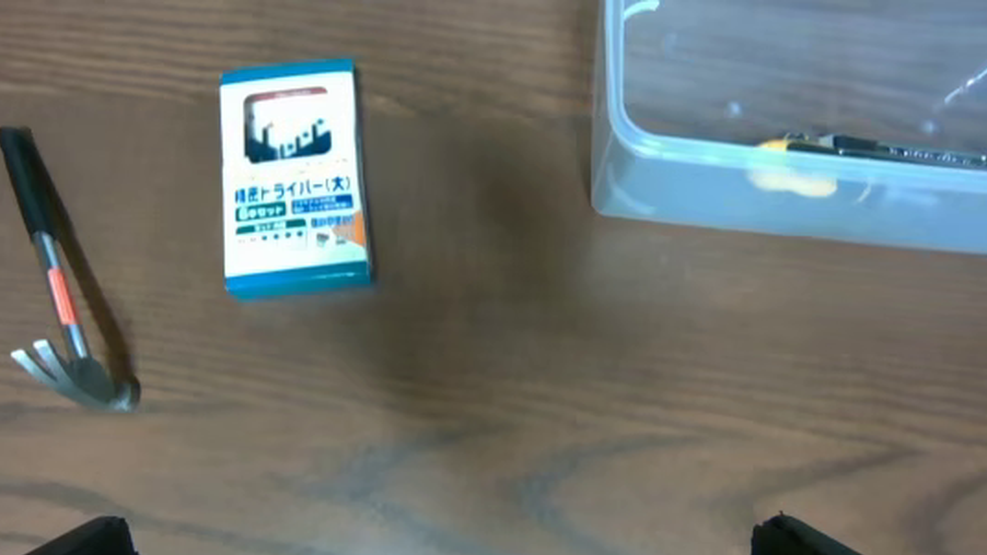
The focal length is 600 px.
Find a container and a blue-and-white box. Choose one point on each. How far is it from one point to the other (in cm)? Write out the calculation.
Container: pixel (726, 74), depth ≈ 36.9 cm
Blue-and-white box: pixel (293, 185), depth ≈ 32.5 cm
Gap in the image plane ≈ 26.8 cm
Depth gap = 36.9 − 32.5 = 4.4 cm
Straight-line distance = √(gap in the image plane² + depth gap²) = √(26.8² + 4.4²) = 27.2 cm
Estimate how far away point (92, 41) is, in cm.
37.3
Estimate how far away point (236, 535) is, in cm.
30.4
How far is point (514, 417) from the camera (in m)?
0.319
